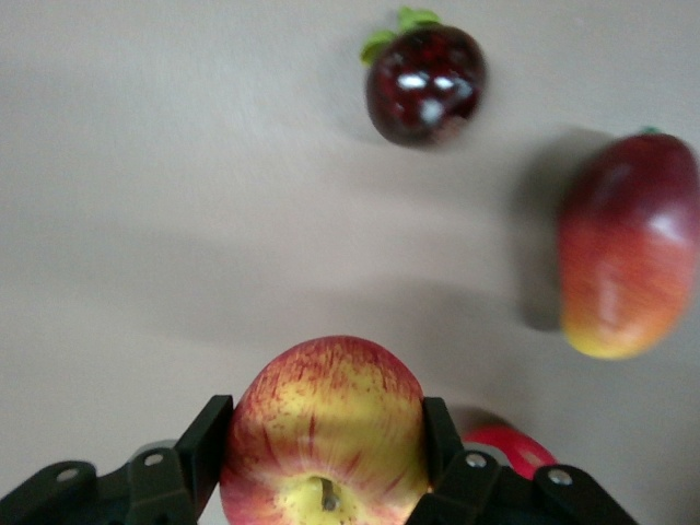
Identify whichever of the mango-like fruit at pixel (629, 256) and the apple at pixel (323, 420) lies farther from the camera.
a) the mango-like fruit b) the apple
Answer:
a
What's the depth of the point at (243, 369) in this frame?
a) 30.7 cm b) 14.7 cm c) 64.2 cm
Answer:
a
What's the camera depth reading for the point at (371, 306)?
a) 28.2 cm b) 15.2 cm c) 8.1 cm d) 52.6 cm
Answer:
a
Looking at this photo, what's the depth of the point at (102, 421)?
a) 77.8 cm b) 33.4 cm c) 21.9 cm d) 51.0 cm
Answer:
b
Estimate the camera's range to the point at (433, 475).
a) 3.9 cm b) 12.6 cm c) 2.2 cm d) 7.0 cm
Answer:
b
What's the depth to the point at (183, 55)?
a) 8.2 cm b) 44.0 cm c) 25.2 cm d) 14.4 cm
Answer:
c
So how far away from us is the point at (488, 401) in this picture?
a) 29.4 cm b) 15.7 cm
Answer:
a
